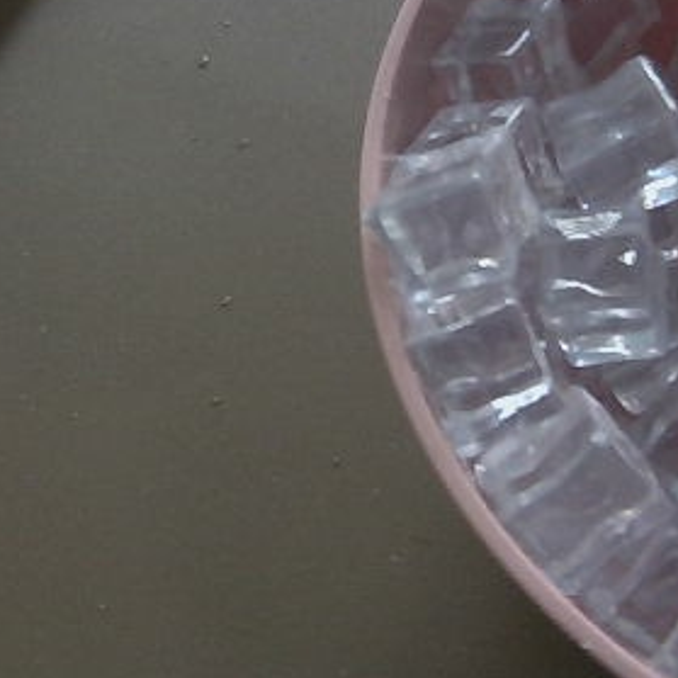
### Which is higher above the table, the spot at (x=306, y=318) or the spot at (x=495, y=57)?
spot at (x=495, y=57)

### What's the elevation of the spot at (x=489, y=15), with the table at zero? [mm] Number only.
80

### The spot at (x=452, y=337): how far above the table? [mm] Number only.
89

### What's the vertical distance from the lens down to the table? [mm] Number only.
271

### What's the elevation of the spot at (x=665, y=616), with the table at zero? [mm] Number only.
82

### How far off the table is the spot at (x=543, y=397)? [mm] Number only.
81

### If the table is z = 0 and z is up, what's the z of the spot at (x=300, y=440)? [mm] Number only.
0

